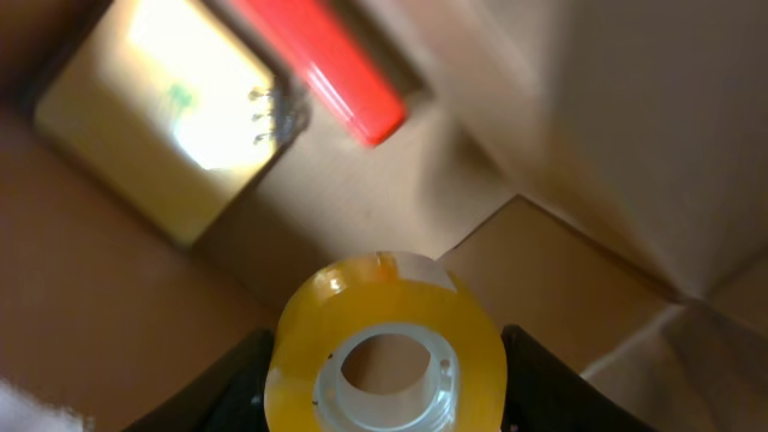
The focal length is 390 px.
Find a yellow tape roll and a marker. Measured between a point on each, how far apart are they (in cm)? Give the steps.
Yellow tape roll: pixel (384, 324), depth ≈ 7.9 cm
Marker: pixel (330, 66), depth ≈ 13.0 cm
Offset in the image plane ≈ 7.4 cm
Depth offset = 13.0 − 7.9 = 5.1 cm
Total distance = √(offset in the image plane² + depth offset²) = √(7.4² + 5.1²) = 9.0 cm
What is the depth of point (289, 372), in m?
0.08
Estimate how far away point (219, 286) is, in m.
0.18
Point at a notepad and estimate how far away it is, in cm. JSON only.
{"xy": [168, 120], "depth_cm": 15.6}
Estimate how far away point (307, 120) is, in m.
0.17
